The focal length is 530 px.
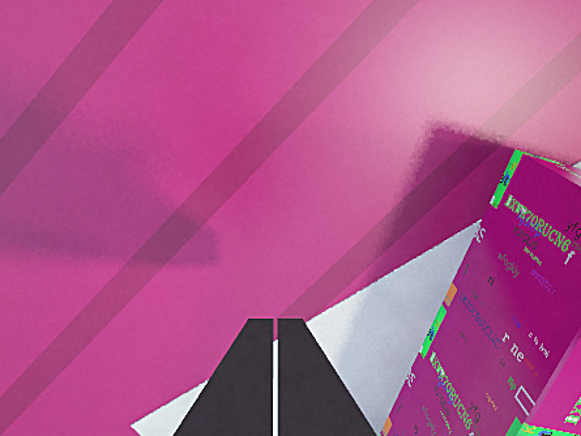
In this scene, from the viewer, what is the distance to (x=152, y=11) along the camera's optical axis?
0.477 ft

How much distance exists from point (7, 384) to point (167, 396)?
0.057 meters

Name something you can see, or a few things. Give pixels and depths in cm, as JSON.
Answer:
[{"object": "box", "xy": [560, 354], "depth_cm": 13.4}]

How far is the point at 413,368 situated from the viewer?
20.2 centimetres

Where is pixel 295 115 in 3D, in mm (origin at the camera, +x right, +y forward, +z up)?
(2, 162, 31)

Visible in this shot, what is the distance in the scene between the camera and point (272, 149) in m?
0.165

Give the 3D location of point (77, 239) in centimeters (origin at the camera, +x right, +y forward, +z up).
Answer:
(-6.9, 17.1, -0.7)

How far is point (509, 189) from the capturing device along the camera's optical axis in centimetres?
17.0

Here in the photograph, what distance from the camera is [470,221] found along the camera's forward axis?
0.183 meters

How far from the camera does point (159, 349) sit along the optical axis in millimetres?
191

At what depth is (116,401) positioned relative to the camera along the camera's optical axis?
0.198 meters

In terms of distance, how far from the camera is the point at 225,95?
15.7 centimetres
